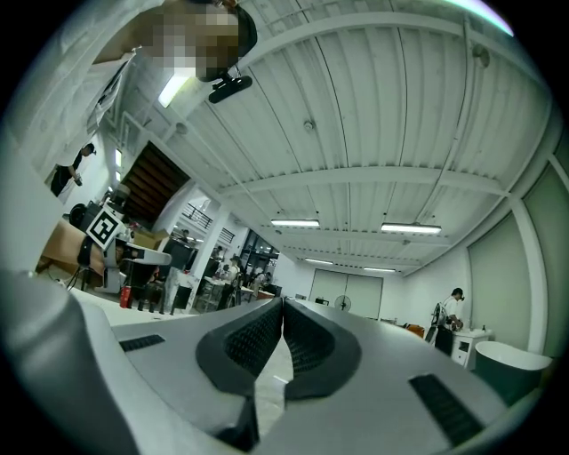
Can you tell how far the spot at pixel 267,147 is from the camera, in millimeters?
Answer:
About 1815mm from the camera.
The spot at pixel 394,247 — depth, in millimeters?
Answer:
Roughly 3274mm.
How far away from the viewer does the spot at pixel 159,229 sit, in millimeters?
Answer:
About 2495mm from the camera.
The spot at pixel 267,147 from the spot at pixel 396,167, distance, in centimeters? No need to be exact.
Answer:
The distance is about 186cm.
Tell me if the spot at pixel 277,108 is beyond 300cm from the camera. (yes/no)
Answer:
No
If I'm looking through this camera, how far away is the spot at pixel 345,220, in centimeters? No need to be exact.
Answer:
About 290cm.
